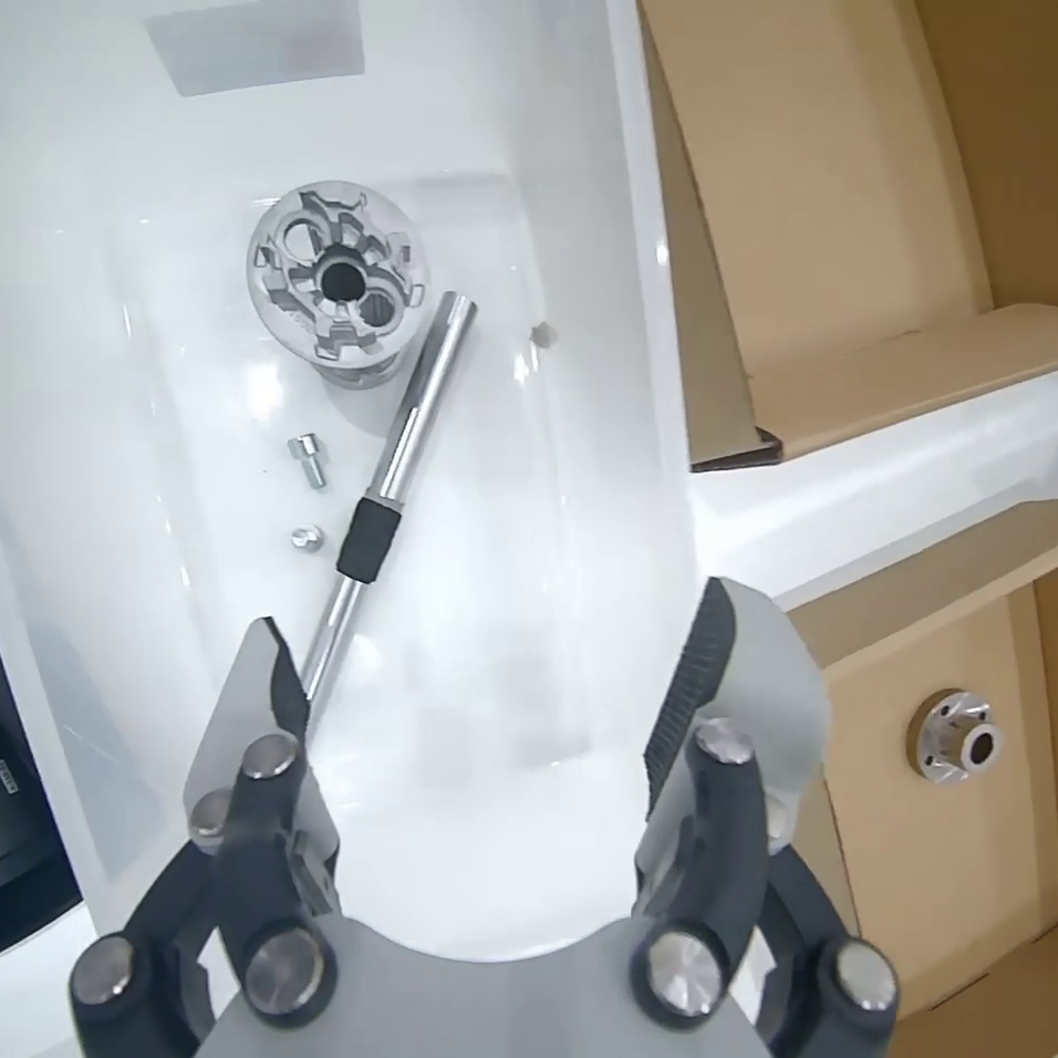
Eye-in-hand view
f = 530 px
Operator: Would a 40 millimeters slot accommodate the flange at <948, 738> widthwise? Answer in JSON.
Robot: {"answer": false}
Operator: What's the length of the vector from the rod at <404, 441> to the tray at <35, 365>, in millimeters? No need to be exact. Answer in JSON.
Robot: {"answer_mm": 151}
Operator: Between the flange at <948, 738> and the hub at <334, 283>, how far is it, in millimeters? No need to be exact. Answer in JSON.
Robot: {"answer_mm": 387}
